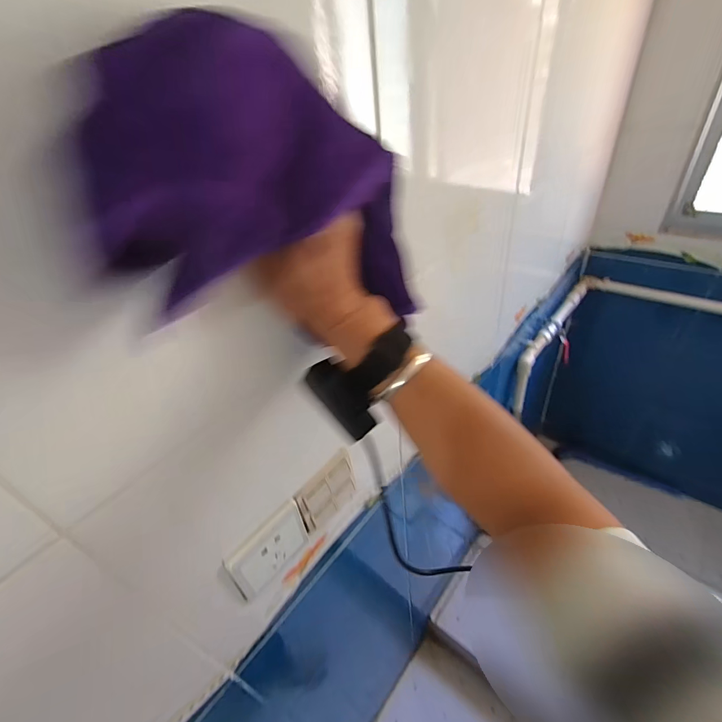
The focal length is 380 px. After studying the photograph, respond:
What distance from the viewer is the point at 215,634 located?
37.3 centimetres

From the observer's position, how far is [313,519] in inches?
17.14

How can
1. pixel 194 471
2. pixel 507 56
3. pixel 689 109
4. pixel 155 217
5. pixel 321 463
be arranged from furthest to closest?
pixel 507 56 → pixel 689 109 → pixel 321 463 → pixel 194 471 → pixel 155 217

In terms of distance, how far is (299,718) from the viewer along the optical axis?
42.49 inches

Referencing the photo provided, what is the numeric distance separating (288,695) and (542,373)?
1.38m

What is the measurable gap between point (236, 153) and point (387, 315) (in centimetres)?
15.6

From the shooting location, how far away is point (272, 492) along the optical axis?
380 mm

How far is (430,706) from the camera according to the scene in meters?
1.12

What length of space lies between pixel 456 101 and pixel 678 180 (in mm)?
662

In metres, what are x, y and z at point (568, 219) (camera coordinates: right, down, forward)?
(0.486, -0.331, 0.887)

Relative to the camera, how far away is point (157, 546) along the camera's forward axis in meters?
0.30

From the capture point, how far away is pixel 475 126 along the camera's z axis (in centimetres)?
119.1

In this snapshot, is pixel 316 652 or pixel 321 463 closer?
pixel 321 463

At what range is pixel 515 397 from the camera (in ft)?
3.34

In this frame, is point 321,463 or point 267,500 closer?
point 267,500

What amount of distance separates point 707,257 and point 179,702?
1420 millimetres

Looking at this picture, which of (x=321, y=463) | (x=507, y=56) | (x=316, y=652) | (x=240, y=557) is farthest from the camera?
(x=316, y=652)

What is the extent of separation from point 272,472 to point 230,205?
0.27 metres

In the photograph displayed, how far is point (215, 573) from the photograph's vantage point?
0.34 meters

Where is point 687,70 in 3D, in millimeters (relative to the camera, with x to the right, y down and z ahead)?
(782, -697, 907)

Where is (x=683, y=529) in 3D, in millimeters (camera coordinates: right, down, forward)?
(1144, 600, 1344)

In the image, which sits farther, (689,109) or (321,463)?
(689,109)

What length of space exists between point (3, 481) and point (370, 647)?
1.31 m
